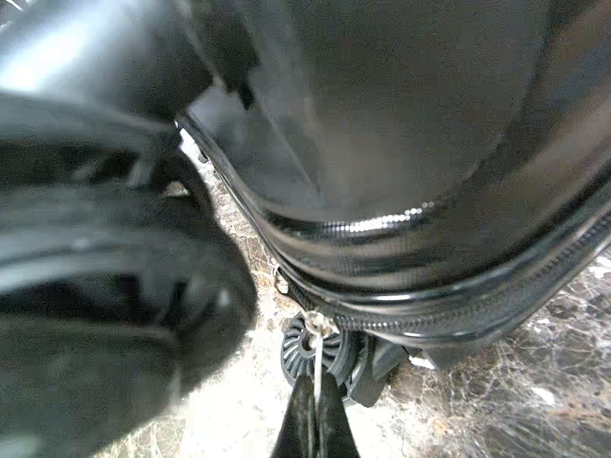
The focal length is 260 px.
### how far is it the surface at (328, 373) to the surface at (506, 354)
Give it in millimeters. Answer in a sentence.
The 3D distance between the surface at (328, 373) and the surface at (506, 354) comes to 124 mm.

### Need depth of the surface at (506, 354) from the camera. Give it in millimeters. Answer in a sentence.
The surface at (506, 354) sits 145 mm from the camera.

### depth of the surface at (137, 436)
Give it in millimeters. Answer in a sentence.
The surface at (137, 436) has a depth from the camera of 232 mm.

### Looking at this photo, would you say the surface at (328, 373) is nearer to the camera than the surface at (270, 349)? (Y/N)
Y

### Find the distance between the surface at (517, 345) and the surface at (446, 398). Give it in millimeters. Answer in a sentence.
A string stretched from the surface at (517, 345) to the surface at (446, 398) would measure 50 mm.

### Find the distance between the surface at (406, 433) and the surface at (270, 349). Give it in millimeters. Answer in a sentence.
From the surface at (406, 433) to the surface at (270, 349) it is 112 mm.

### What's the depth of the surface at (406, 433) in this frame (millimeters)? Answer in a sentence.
Looking through the camera, the surface at (406, 433) is about 146 mm away.

